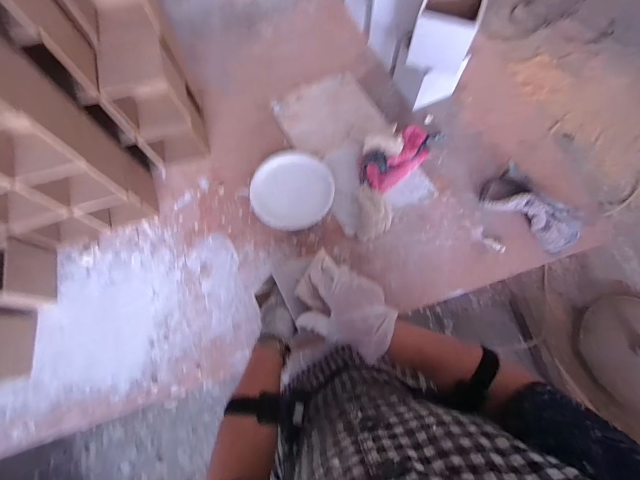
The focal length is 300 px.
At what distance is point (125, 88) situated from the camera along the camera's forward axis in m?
0.562

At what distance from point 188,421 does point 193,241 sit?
0.947m

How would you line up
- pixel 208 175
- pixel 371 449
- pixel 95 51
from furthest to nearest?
pixel 208 175
pixel 95 51
pixel 371 449

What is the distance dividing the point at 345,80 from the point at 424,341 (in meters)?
0.670

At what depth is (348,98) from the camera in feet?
2.515

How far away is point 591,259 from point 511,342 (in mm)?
480

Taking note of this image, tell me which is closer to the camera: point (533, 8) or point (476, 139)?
point (476, 139)

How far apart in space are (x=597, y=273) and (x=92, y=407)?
1.701 m

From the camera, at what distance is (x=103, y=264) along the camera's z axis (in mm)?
653

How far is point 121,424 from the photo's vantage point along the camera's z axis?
1192mm

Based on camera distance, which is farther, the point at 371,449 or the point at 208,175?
the point at 208,175

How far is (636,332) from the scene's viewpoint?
46.17 inches

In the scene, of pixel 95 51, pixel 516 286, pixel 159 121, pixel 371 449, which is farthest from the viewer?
pixel 516 286

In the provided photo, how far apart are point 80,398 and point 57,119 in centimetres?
49.8

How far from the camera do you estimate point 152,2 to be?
0.528 metres

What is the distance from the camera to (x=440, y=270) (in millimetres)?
635

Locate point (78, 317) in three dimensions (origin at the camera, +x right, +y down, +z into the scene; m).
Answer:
(-0.490, 0.158, 0.613)

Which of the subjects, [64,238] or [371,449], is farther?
[64,238]

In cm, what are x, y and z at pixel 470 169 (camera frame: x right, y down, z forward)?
(34.7, -16.2, 69.8)

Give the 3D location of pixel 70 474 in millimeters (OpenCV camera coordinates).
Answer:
(-959, 900, 1160)

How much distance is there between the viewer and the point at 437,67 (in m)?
0.651

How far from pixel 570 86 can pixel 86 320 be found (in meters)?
2.270

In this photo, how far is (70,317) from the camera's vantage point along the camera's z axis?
0.615 metres
